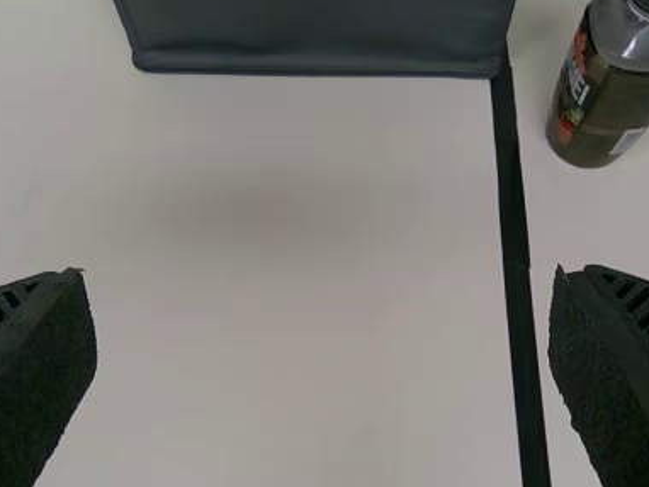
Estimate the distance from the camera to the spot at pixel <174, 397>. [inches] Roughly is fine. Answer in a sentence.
The camera depth at the spot at pixel <174, 397> is 17 inches.
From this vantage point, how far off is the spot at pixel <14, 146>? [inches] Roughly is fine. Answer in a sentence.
From the look of it, the spot at pixel <14, 146> is 21 inches from the camera.
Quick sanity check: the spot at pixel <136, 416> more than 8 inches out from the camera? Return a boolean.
true
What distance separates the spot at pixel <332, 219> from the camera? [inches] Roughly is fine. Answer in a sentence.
From the viewpoint of this photo, the spot at pixel <332, 219> is 19 inches away.
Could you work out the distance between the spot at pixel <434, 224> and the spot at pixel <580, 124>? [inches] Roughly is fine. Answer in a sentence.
The distance from the spot at pixel <434, 224> to the spot at pixel <580, 124> is 5 inches.
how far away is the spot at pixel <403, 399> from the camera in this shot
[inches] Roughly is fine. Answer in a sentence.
The z-distance from the camera to the spot at pixel <403, 399> is 17 inches.
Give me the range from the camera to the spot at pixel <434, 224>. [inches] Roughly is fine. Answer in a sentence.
The spot at pixel <434, 224> is at a depth of 19 inches.
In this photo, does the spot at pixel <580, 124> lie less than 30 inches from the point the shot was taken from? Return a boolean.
true
